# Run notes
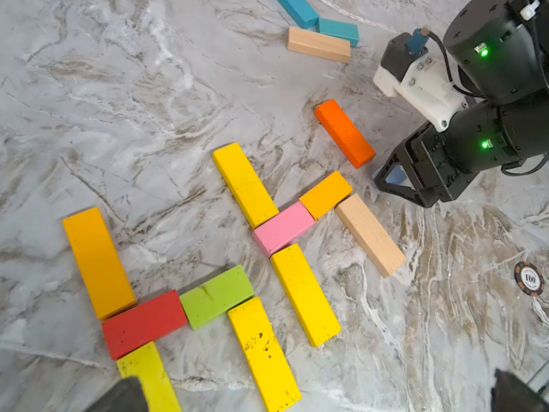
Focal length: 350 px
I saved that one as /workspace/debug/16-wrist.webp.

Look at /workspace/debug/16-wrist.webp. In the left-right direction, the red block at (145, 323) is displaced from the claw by 14.2 centimetres to the left.
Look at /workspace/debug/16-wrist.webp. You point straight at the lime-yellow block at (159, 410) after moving 12.2 centimetres to the left and 17.2 centimetres down.
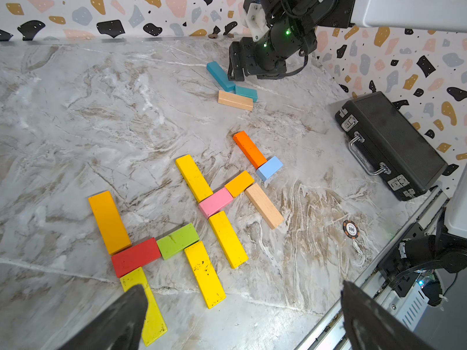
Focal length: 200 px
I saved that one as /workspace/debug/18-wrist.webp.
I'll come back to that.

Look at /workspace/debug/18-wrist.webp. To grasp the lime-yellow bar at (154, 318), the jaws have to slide left.
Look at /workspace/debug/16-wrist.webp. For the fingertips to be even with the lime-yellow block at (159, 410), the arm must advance 10.7 centimetres.
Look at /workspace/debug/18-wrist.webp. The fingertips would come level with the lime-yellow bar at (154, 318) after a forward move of 9.5 centimetres.
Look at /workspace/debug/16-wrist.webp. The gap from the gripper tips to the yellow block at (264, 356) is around 22.7 centimetres.
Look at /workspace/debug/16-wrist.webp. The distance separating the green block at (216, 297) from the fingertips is 23.8 centimetres.
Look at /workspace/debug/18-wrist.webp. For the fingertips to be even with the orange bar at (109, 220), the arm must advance 17.7 centimetres.
